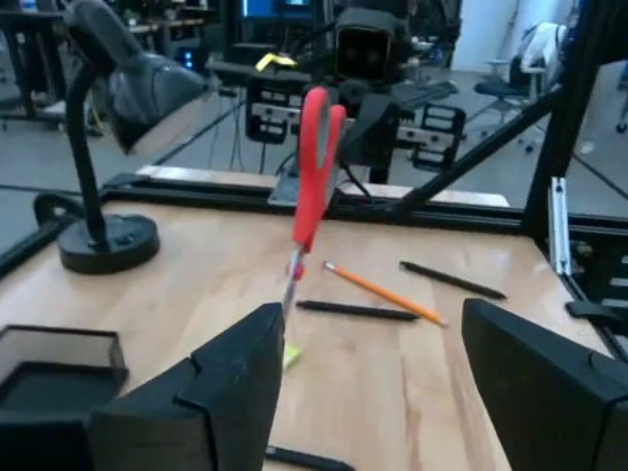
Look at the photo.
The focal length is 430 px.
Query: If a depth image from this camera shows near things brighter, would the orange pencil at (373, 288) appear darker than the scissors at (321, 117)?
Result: yes
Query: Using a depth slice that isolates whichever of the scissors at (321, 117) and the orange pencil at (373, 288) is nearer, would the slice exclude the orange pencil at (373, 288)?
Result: yes
